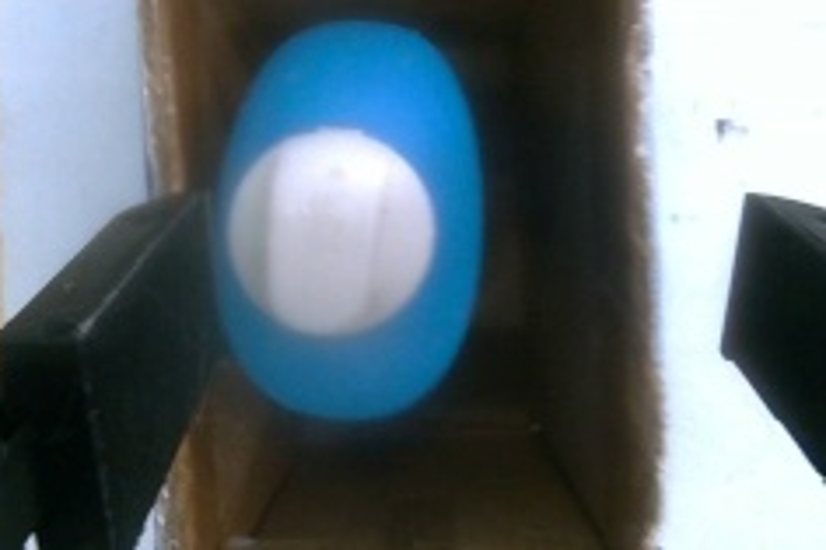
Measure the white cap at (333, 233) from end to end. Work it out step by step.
Physical size ≈ 3.1 cm
Edge pixels: (259, 160), (403, 303)
Size in the image = √((403 - 259)² + (303 - 160)²) = 203 px
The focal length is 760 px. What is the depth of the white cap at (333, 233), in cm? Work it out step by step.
Depth = focal length × physical size / size in the image = 760 × 3.1 / 203 = 11.6 cm
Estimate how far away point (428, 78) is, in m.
0.15
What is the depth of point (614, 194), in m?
0.16
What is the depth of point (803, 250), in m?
0.09
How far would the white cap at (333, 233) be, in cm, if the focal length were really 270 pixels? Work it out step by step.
Depth = focal length × physical size / size in the image = 270 × 3.1 / 203 = 4.1 cm
